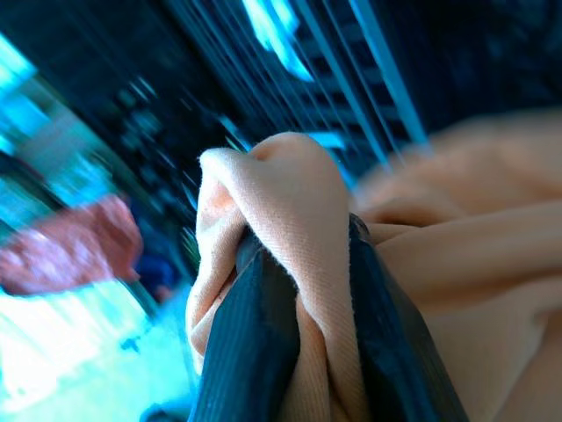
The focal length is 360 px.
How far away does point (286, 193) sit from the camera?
0.223 ft

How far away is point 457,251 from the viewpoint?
0.281 feet

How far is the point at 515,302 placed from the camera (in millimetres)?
73

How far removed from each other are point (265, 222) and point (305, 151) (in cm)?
2.6

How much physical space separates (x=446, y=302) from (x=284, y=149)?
0.052 meters

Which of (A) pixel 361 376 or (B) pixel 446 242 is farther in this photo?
(B) pixel 446 242

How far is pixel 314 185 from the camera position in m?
0.072

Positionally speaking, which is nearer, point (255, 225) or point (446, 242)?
point (255, 225)

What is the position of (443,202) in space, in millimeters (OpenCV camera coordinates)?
(50, -1, 110)

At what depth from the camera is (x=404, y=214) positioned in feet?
0.362

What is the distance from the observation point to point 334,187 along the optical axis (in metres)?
0.074

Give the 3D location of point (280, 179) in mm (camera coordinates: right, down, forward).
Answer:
(0, -5, 72)

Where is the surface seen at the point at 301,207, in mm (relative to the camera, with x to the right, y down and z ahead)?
(4, 0, 66)

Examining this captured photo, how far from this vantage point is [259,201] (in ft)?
0.220

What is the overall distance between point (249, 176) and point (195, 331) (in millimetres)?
52

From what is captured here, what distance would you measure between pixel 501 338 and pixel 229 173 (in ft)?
0.208

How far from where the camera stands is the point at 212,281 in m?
0.096

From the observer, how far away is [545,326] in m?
0.074

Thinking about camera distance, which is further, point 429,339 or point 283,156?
point 283,156

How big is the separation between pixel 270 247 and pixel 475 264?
0.051 metres
